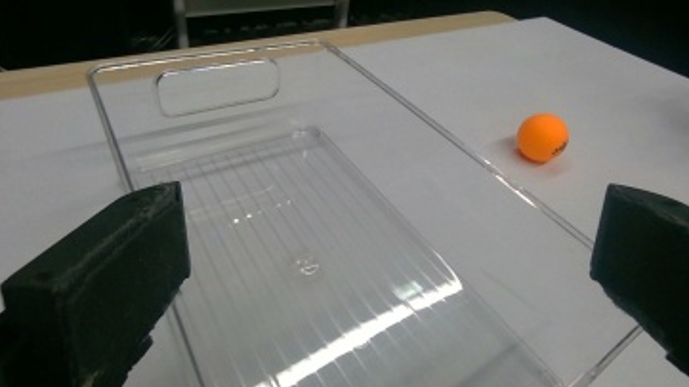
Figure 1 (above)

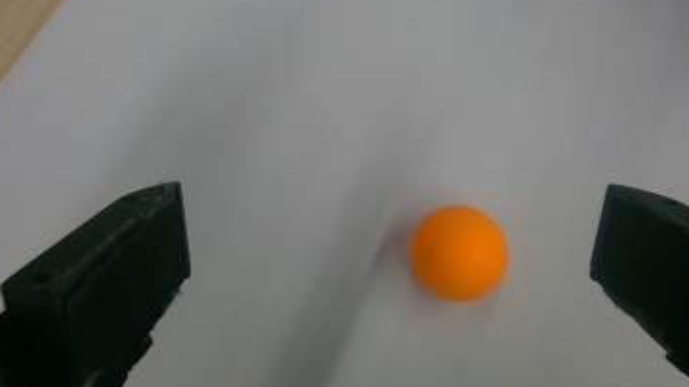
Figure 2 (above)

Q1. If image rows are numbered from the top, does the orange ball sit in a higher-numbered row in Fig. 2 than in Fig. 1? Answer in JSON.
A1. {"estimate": "yes"}

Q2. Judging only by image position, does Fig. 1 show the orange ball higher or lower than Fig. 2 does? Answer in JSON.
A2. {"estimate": "higher"}

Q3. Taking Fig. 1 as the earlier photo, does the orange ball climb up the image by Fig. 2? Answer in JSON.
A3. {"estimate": "no"}

